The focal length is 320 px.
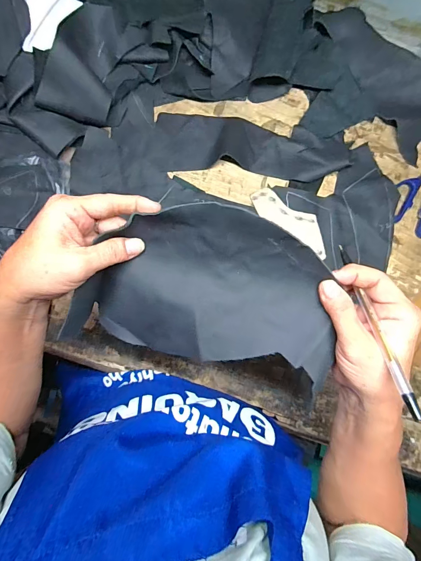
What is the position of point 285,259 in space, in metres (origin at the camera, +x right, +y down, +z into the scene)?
(0.059, -0.016, 0.248)

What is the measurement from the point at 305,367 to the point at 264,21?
19.30 inches

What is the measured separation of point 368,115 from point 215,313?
438 mm

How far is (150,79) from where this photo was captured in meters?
0.461

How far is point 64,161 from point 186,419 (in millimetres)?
375

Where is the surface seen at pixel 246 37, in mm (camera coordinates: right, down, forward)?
(52, -352, 458)

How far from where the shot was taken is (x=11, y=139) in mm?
422

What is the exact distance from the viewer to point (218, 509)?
0.757ft

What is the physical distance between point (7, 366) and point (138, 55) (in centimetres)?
43.7

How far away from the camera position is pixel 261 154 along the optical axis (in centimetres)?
47.0

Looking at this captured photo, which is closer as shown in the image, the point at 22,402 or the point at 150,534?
the point at 150,534

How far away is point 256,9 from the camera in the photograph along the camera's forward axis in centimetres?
45.2

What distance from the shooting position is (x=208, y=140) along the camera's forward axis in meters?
0.472

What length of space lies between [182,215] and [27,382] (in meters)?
0.223

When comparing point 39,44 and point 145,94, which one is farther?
point 145,94

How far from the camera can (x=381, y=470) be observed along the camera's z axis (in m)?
0.275

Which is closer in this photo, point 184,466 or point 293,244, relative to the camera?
point 293,244

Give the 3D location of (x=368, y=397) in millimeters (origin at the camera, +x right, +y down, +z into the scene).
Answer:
(120, 90, 242)

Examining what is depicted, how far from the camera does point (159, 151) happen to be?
46.9cm

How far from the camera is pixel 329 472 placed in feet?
1.053

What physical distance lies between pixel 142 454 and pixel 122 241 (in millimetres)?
174

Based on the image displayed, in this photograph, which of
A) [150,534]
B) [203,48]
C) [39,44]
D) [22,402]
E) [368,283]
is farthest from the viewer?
[203,48]

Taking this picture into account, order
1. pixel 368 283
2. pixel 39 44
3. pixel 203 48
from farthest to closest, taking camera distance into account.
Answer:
pixel 203 48
pixel 39 44
pixel 368 283
